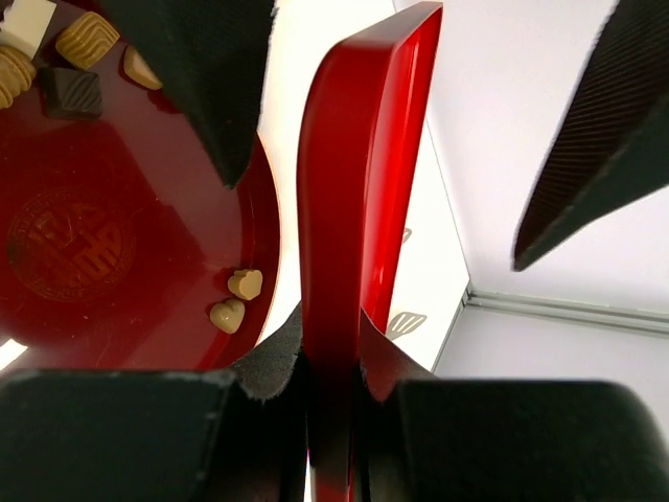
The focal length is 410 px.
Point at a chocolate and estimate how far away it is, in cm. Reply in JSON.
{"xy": [73, 96], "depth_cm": 22.7}
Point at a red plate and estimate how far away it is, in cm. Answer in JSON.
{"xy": [127, 234], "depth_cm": 27.1}
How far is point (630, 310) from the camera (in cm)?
70.7
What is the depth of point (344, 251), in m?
0.07
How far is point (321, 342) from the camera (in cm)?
8.6
